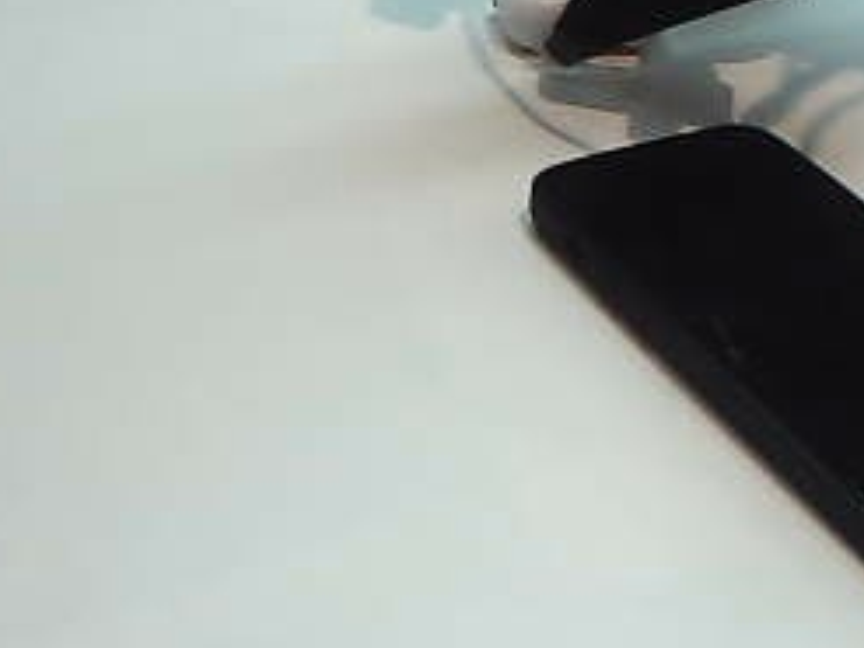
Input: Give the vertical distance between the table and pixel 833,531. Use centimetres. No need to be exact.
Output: 0 cm
